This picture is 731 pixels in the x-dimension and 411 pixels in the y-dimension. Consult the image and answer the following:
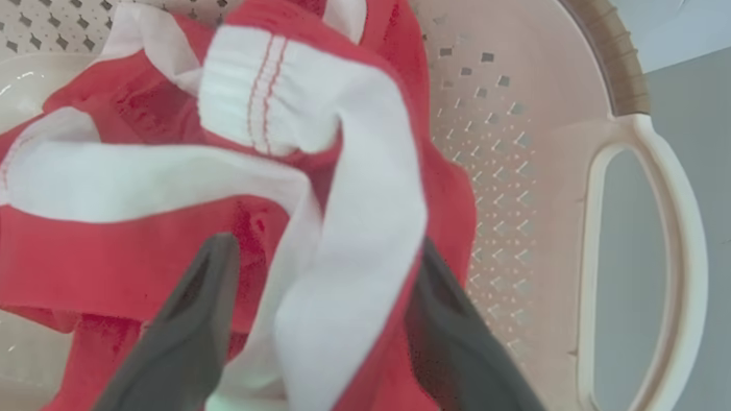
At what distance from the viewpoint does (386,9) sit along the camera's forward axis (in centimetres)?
15.8

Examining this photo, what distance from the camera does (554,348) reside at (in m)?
0.20

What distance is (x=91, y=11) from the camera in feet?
0.68

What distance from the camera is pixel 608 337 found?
0.38 m

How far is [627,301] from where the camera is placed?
38.0 centimetres

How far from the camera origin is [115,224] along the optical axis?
5.29 inches

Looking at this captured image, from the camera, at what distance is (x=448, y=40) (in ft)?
0.69

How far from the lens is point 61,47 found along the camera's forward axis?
218 millimetres

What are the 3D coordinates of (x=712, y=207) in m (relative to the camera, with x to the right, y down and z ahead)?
(0.266, 0.001, 0.409)

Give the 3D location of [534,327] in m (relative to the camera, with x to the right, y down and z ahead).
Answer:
(0.069, 0.050, 0.214)

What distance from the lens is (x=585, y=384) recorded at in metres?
0.19
